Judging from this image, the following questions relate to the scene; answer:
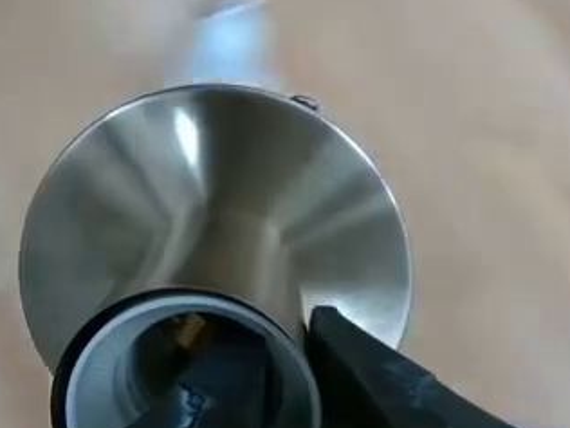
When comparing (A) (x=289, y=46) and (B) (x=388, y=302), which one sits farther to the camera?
(A) (x=289, y=46)

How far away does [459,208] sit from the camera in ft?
0.96

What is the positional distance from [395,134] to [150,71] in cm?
14.6

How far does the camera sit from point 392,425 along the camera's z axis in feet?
0.21

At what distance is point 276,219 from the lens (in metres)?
0.14

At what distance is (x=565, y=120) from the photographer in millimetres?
290

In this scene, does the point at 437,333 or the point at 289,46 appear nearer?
the point at 437,333

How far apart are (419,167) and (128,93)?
17.1 cm

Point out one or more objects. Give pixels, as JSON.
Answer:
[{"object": "grey metallic socket", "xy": [211, 239]}]

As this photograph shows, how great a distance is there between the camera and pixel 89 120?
0.34m

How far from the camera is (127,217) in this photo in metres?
0.14

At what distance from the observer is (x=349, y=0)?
1.061 feet

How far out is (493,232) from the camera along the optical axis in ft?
0.94

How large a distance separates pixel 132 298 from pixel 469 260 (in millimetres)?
231

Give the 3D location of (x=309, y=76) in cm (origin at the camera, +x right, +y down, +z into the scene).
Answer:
(1.2, -7.3, 32.0)

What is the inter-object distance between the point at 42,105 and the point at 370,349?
1.068ft

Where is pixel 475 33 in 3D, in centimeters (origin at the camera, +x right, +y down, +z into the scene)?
(9.4, -9.0, 30.6)
